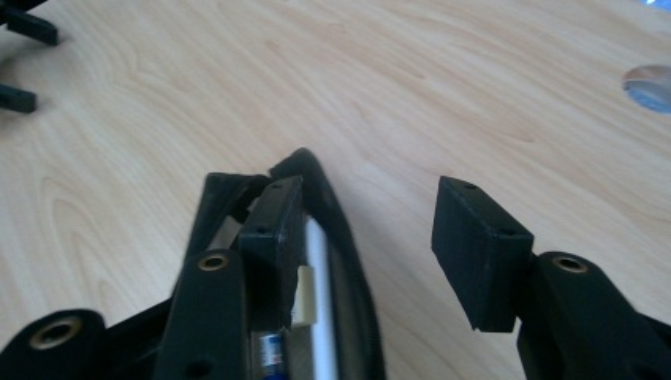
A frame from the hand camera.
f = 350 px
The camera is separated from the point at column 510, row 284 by 2.9 in.
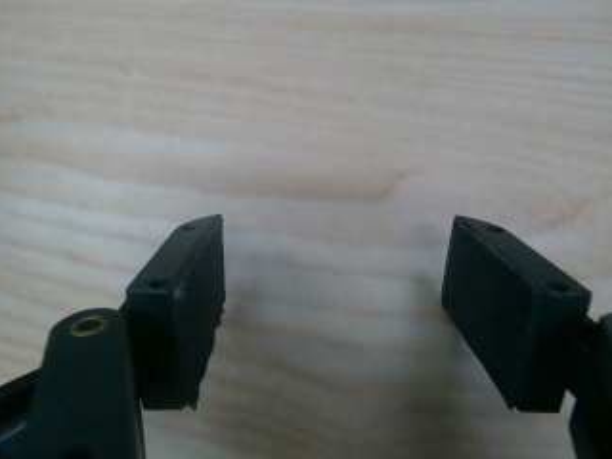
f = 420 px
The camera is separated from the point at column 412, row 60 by 5.9 in.
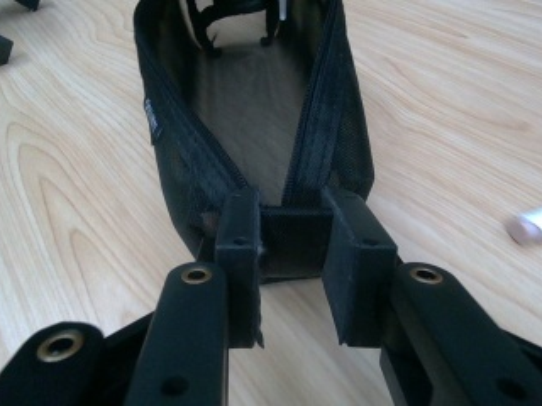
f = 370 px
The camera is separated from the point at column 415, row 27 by 10.9 in.
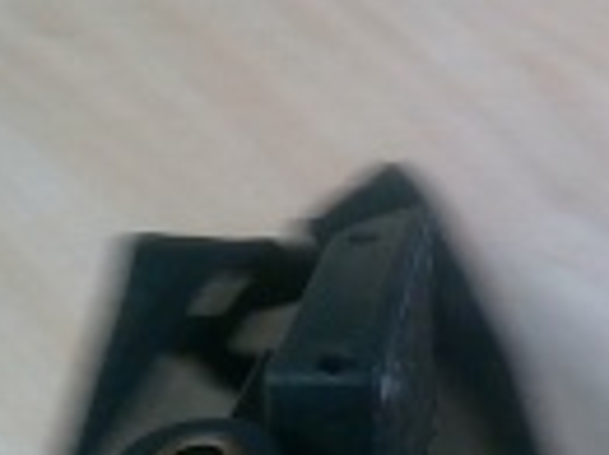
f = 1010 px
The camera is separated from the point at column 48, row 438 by 10.3 in.
